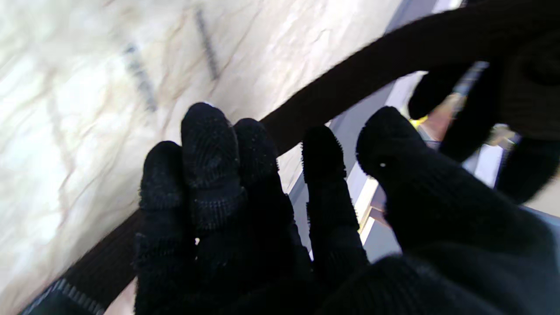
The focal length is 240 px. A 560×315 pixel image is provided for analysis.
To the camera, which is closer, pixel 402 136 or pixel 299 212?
pixel 402 136

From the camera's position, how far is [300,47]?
0.931ft

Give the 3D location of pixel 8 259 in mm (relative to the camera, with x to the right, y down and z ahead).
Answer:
(-133, 50, 114)

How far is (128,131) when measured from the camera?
144 mm

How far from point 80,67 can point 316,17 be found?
261mm

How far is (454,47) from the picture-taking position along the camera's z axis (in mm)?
105

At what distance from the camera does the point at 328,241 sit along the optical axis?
0.333ft

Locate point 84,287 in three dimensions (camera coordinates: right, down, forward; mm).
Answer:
(-121, 81, 146)

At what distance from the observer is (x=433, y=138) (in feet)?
1.392

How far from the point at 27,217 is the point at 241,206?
117mm

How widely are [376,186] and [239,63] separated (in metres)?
0.312

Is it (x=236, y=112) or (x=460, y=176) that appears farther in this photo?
(x=236, y=112)

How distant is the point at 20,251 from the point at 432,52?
0.729 ft

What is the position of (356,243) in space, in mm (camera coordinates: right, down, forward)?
(33, 37, 102)

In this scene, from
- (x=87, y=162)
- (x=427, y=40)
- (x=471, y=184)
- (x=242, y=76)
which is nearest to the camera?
(x=471, y=184)

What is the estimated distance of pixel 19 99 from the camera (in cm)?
9.8

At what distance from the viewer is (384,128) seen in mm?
83

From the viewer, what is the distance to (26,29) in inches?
3.62

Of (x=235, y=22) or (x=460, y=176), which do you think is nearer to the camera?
(x=460, y=176)

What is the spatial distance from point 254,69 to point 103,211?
0.539 ft

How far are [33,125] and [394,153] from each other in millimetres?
149

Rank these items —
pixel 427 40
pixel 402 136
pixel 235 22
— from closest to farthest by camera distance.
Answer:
1. pixel 402 136
2. pixel 427 40
3. pixel 235 22

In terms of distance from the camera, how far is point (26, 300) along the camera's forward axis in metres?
0.128
